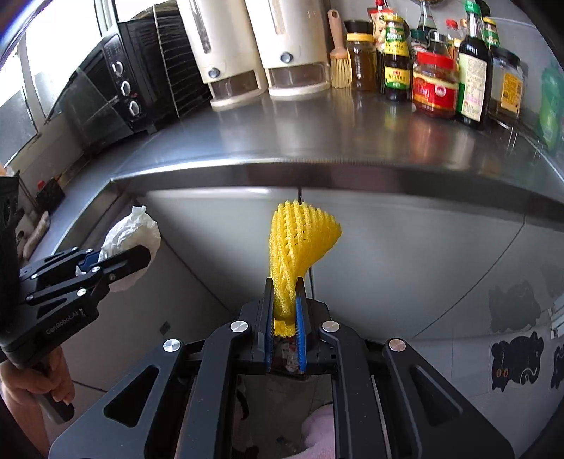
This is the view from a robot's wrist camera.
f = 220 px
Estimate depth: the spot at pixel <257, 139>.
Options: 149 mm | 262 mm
262 mm

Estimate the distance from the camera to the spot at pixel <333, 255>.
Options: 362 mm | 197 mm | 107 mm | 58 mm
362 mm

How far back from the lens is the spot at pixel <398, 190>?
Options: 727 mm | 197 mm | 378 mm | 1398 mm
197 mm

